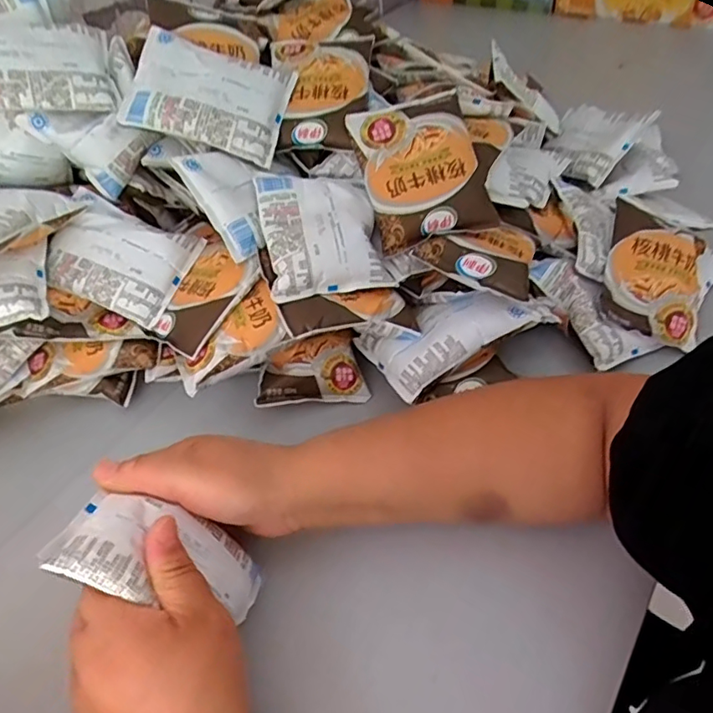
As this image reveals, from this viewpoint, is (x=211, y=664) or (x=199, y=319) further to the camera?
(x=199, y=319)

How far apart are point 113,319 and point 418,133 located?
298mm

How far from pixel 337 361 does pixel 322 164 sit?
179 mm

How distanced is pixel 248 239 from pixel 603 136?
0.41m

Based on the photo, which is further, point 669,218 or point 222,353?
point 669,218

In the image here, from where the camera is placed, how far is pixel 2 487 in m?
0.45

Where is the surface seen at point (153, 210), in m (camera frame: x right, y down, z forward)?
(-0.197, -0.142, 0.526)

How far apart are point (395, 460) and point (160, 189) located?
1.141 ft

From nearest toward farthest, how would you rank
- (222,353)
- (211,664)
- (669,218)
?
(211,664) → (222,353) → (669,218)

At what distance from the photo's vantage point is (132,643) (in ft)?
0.84

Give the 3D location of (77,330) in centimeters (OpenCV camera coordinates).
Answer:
(-22.9, -2.2, 44.5)

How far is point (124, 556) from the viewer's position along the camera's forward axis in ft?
0.90

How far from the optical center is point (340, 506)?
34.1 centimetres

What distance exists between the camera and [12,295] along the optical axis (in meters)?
0.41

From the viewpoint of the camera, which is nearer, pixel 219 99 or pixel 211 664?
pixel 211 664

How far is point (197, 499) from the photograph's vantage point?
12.46 inches

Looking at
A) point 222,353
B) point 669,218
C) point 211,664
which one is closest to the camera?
point 211,664

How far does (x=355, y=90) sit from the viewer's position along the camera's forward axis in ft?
1.58

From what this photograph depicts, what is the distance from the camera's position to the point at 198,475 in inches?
12.37

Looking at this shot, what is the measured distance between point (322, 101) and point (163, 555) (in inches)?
15.20

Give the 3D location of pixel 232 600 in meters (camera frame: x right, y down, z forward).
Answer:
(-0.072, 0.140, 0.312)

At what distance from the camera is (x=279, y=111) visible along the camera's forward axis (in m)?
0.47
